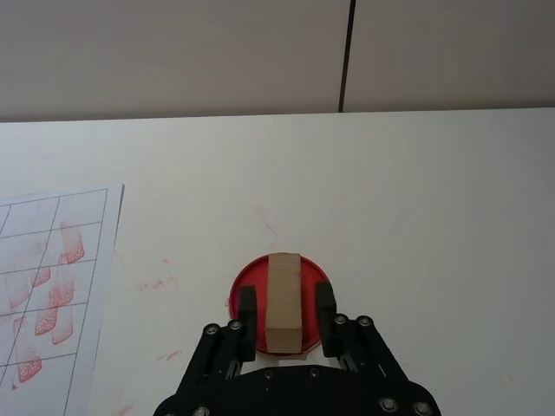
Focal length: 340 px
Which of pixel (146, 353) and pixel (381, 32) is at the greater distance from the camera? Answer in a sentence.
Of pixel (146, 353) and pixel (381, 32), the more remote from the camera is pixel (381, 32).

Need depth of pixel (238, 392) from the camera. Answer in a sentence.
The distance from the camera to pixel (238, 392) is 104mm.

Okay, how far behind pixel (490, 282) does pixel (180, 114) sit? Answer in a sentence.
The difference in camera distance, pixel (180, 114) minus pixel (490, 282), is 112mm.

For this image, determine the depth of pixel (501, 71). Answer in a sentence.
The distance between the lens and pixel (501, 71) is 291mm.

